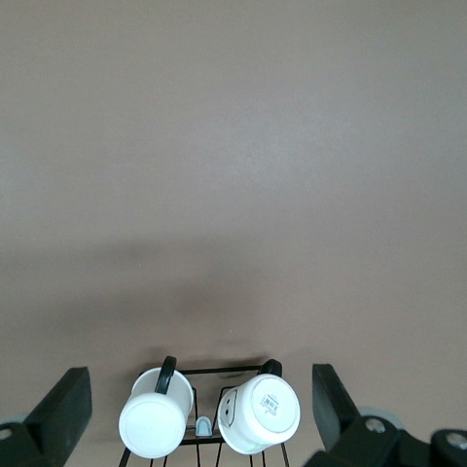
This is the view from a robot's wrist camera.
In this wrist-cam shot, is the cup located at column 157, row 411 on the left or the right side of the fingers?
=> Left.
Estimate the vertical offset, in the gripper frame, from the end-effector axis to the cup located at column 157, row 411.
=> Down: 7.8 inches.
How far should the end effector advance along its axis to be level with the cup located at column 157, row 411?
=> 11.5 inches.
